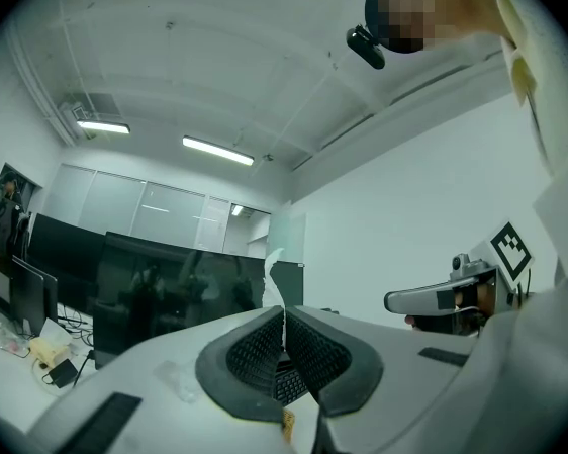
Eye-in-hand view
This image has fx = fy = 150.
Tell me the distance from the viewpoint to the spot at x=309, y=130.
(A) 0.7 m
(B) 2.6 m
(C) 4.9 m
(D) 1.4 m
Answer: (B)
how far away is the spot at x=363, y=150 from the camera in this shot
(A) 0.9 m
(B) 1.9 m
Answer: (B)
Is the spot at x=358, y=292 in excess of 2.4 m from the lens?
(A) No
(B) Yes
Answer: (A)
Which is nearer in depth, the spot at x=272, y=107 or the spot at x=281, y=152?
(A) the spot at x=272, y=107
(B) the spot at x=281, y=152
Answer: (A)
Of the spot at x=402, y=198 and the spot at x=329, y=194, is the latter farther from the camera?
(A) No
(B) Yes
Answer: (B)
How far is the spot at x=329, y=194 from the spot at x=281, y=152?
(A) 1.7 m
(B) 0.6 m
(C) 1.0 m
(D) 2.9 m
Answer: (A)
